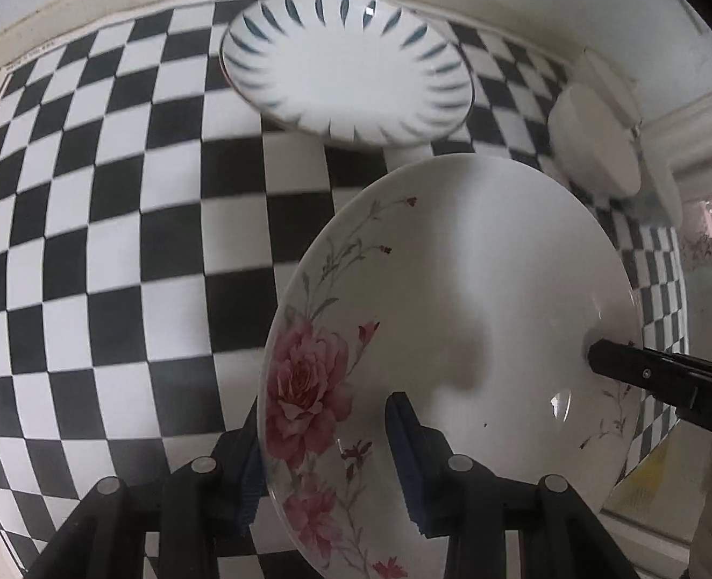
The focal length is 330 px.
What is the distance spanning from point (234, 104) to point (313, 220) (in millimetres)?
113

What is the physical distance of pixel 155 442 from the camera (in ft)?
0.53

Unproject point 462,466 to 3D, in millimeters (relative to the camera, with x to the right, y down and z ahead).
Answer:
(27, 43, 70)

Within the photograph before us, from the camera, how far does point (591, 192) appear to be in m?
0.29

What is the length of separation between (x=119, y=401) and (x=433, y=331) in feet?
0.62

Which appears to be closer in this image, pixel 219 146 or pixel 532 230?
pixel 532 230

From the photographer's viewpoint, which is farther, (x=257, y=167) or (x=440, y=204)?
(x=257, y=167)

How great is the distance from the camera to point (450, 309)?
15.1 cm

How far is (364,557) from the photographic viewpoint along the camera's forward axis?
9.2 centimetres

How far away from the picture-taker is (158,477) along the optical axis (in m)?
0.16

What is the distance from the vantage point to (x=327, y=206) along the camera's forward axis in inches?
8.35

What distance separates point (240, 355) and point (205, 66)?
0.23 metres

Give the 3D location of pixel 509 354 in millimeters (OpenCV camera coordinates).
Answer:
(82, 33, 159)

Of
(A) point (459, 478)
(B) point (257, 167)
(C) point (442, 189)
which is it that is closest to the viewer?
(A) point (459, 478)

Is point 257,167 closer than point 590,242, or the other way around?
point 590,242

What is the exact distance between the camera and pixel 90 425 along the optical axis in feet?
0.49

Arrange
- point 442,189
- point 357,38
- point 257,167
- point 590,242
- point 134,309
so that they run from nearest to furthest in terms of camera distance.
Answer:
1. point 442,189
2. point 590,242
3. point 134,309
4. point 257,167
5. point 357,38

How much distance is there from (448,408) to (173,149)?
0.23 m

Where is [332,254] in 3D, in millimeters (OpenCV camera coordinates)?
(-7, -11, 100)

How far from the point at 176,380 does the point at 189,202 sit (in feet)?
0.37

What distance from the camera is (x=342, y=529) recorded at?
0.316 ft

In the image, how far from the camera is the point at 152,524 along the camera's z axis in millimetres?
54

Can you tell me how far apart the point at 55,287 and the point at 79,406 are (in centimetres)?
8.3
